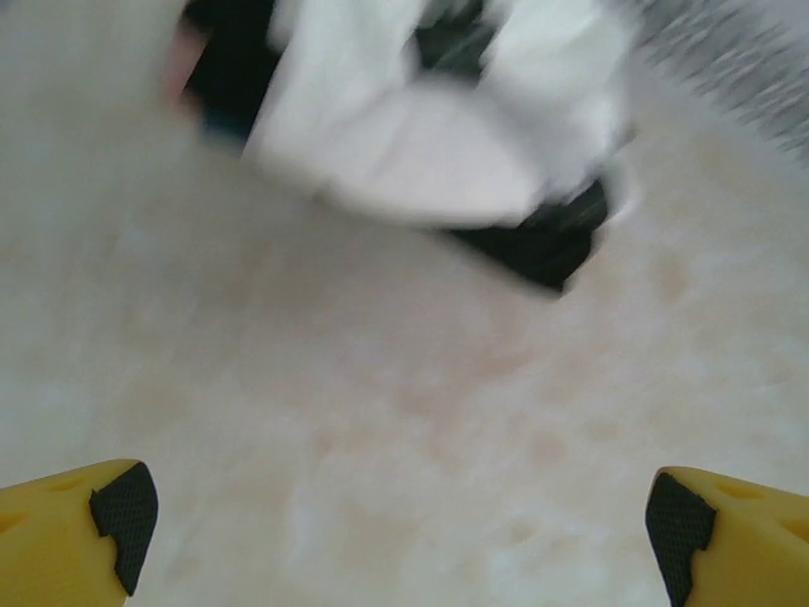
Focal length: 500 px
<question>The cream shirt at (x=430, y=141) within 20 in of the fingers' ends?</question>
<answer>Yes</answer>
